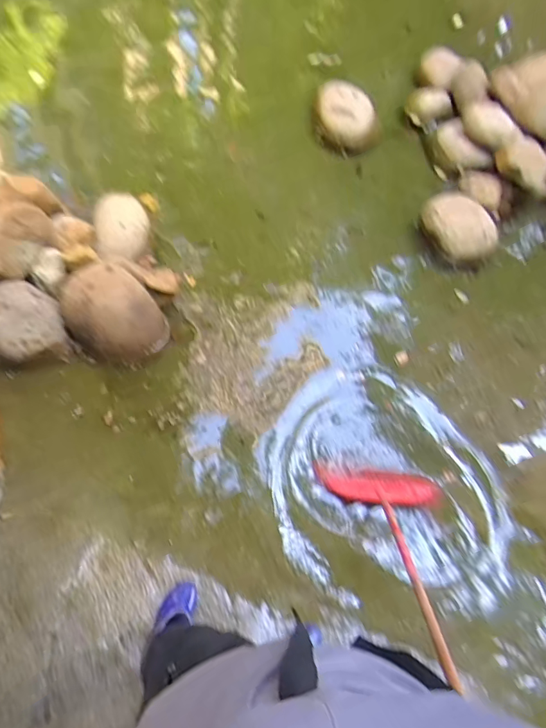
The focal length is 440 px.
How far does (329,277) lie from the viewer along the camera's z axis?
203.8 cm

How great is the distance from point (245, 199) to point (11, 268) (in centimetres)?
90.4

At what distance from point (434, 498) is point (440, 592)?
0.259 m

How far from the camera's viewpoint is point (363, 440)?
1.402 metres

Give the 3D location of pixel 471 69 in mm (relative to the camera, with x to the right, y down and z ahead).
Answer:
(814, -1210, 1805)

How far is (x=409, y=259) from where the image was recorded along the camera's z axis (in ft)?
5.936

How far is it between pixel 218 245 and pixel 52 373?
85.3 cm

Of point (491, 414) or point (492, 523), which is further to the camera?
point (491, 414)

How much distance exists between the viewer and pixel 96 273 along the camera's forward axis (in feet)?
4.729

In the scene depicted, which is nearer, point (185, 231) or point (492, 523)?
point (492, 523)

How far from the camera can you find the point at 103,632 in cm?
112.7

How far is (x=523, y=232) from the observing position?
1.849 m

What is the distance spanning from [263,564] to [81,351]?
2.969ft

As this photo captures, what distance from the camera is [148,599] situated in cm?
118.4

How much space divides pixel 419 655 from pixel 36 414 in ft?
4.347

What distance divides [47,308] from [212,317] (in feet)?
1.798

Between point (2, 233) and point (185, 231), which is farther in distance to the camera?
point (185, 231)

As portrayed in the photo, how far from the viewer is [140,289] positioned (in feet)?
4.855

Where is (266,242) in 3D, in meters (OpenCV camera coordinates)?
(-0.028, -0.550, 1.994)

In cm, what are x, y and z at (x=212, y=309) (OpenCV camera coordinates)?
(-21.9, -20.1, 160.5)

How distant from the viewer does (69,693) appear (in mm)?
1042

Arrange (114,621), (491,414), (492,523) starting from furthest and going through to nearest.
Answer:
(491,414) → (492,523) → (114,621)

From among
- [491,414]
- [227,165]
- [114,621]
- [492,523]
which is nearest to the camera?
[114,621]
